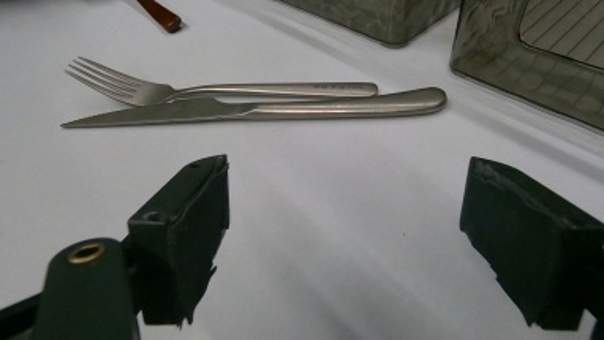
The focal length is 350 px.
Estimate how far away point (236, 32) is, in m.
0.273
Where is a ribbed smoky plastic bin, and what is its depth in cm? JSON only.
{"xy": [538, 35], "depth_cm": 22.3}
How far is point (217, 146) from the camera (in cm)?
18.7
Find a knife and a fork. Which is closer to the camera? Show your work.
Knife: at (416, 102), depth ≈ 18.7 cm
Fork: at (139, 92), depth ≈ 22.7 cm
Compare the depths: 18.7 < 22.7
Closer: knife
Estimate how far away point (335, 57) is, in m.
0.231
